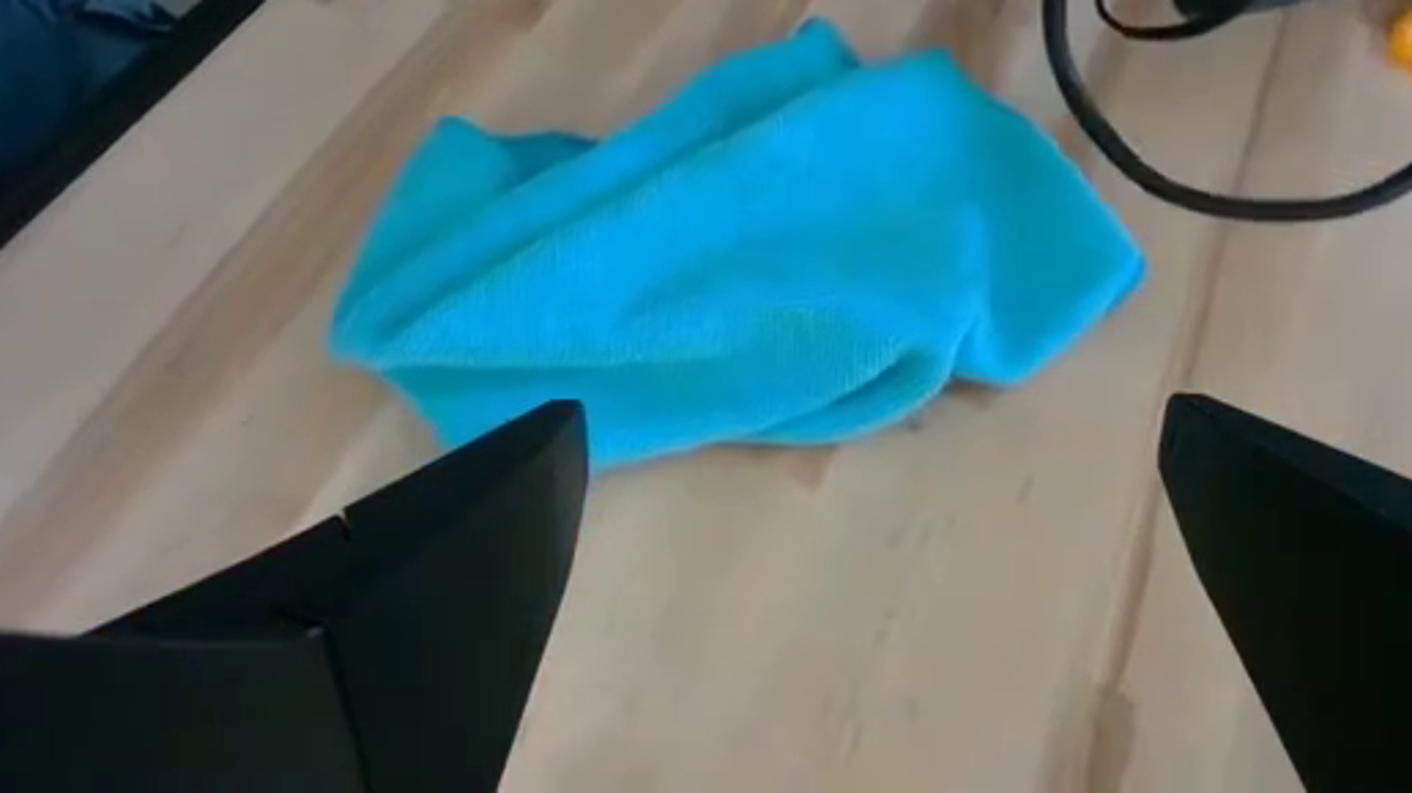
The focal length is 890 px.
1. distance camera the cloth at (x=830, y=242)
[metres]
0.265m
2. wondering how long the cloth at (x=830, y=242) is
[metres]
0.241m
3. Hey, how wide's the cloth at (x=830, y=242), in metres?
0.120m
